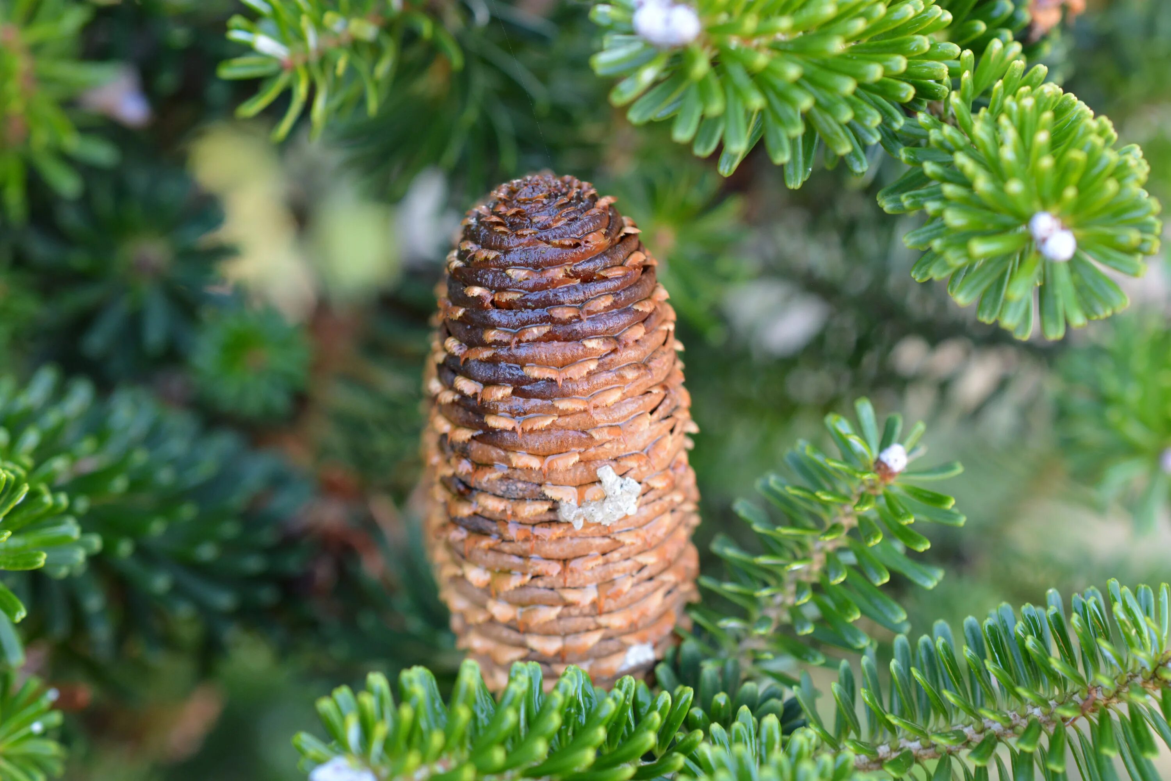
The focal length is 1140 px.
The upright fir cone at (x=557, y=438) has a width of thirty-two millimetres.
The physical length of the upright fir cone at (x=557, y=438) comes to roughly sixty millimetres.
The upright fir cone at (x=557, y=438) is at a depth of one hundred thirty-one millimetres.
